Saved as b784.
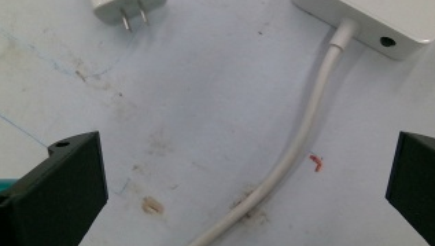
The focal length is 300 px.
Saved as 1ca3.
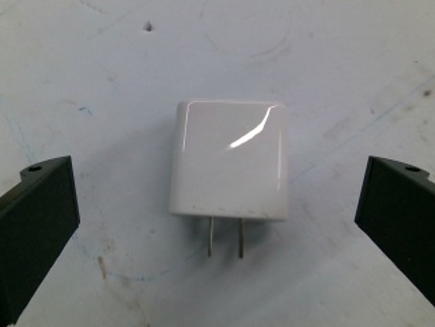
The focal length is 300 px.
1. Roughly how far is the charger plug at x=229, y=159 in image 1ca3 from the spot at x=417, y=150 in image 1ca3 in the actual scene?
3.9 inches
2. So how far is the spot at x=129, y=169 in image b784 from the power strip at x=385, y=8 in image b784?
7.3 inches
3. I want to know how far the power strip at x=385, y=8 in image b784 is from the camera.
6.6 inches
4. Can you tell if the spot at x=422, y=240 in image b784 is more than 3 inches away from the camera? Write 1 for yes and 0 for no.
1
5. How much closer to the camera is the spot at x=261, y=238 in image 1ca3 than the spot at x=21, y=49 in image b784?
3.3 inches
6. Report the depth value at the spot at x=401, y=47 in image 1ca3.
6.5 inches
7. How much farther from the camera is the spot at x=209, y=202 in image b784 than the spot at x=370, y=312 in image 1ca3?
2.5 inches
